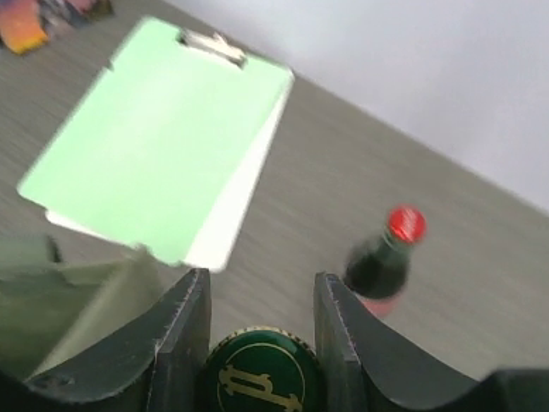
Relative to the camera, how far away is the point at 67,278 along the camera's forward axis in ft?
1.022

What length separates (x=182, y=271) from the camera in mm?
612

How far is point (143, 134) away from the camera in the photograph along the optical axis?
0.687m

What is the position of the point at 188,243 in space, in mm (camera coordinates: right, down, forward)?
(-98, 43, 628)

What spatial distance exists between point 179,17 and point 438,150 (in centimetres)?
40.3

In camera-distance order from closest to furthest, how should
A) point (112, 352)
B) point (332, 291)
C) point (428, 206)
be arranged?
point (112, 352)
point (332, 291)
point (428, 206)

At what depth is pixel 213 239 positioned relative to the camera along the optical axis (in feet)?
2.075

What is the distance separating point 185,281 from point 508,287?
58.2 cm

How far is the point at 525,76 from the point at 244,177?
1.067 feet

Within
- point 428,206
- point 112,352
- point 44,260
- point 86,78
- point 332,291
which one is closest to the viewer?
point 112,352

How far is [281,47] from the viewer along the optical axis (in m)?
0.733

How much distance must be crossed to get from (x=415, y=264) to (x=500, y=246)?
0.109m

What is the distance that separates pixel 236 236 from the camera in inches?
25.02

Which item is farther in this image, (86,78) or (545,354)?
(86,78)

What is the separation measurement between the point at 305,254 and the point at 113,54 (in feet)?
1.250

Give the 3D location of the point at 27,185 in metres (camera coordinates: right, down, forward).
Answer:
(-0.290, -0.024, 0.646)

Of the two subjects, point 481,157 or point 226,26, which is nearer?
point 481,157

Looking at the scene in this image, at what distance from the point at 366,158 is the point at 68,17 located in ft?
1.454

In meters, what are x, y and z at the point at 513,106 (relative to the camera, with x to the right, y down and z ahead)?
(0.255, -0.106, 0.591)

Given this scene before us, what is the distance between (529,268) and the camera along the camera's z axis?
2.107 feet

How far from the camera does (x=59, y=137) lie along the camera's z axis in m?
0.679

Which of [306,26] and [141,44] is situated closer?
[306,26]

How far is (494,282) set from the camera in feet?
2.072
